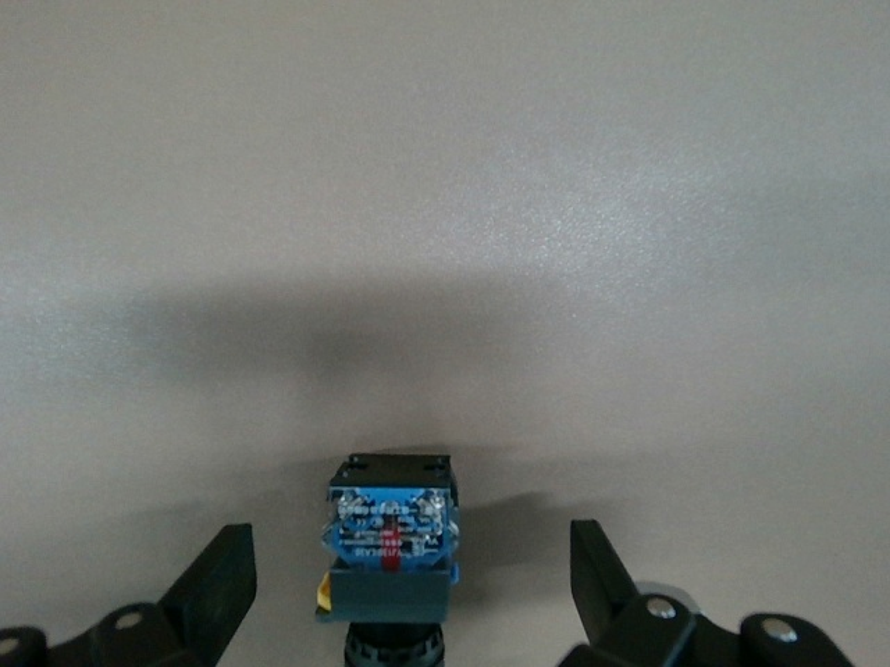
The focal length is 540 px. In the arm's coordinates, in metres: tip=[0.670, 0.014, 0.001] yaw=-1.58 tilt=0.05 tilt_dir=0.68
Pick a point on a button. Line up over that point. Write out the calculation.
Button: pixel (391, 534)
Spot straight below the gripper: (412, 531)
Offset right in the picture ≈ -0.005 m
Offset up in the picture ≈ 0.007 m
Picture right, in the arm's axes = (cos(yaw), sin(yaw)) = (cos(-1.58), sin(-1.58)) = (-0.009, -1.000)
Picture up, in the arm's axes = (-sin(yaw), cos(yaw)) = (1.000, -0.009)
Move = offset right × picture right + offset up × picture up = -0.005 × (-0.009, -1.000) + 0.007 × (1.000, -0.009) = (0.007, 0.005) m
Goal = tip + move = (0.670, 0.014) + (0.007, 0.005) = (0.677, 0.019) m
Length of the move = √(0.007² + 0.005²) = 0.009 m
Already lined up (within 0.02 m)? 0.009 < 0.02, so yes
